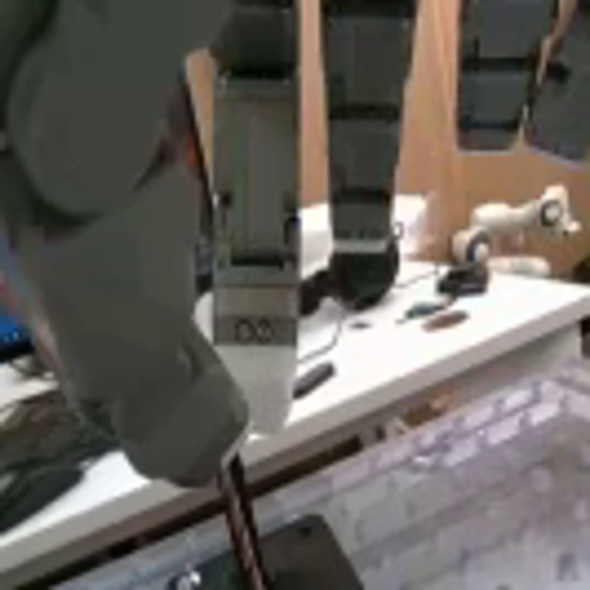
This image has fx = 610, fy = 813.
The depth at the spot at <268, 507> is 30 centimeters.
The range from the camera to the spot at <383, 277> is 92 centimeters.
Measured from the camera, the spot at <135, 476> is 60 centimeters away.
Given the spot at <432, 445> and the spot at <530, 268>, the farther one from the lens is the spot at <530, 268>.
